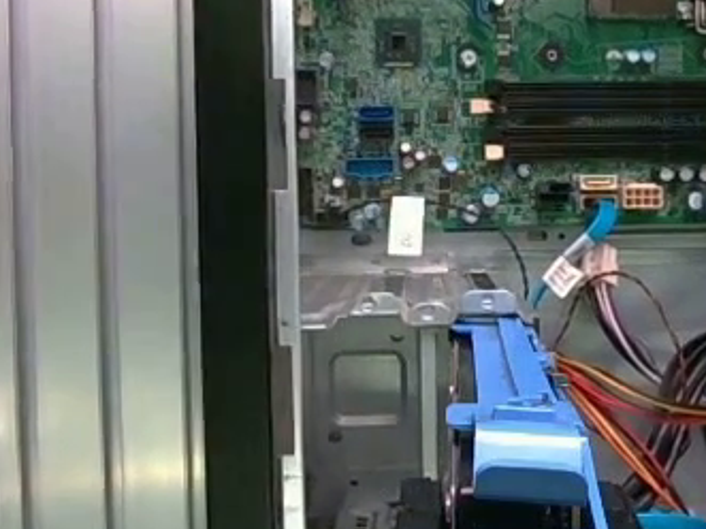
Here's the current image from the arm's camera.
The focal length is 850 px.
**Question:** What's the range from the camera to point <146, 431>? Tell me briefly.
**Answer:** Looking through the camera, point <146, 431> is about 43.0cm away.

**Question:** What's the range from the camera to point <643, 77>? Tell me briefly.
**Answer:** Looking through the camera, point <643, 77> is about 37.5cm away.

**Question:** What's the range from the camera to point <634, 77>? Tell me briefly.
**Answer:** Looking through the camera, point <634, 77> is about 37.5cm away.

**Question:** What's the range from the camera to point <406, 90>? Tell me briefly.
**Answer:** Looking through the camera, point <406, 90> is about 38.4cm away.

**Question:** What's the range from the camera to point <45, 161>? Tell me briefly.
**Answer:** Looking through the camera, point <45, 161> is about 42.1cm away.

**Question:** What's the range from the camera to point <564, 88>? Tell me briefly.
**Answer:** Looking through the camera, point <564, 88> is about 37.3cm away.

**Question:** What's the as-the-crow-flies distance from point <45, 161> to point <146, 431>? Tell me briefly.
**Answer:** The real-world distance between point <45, 161> and point <146, 431> is approximately 13.9cm.

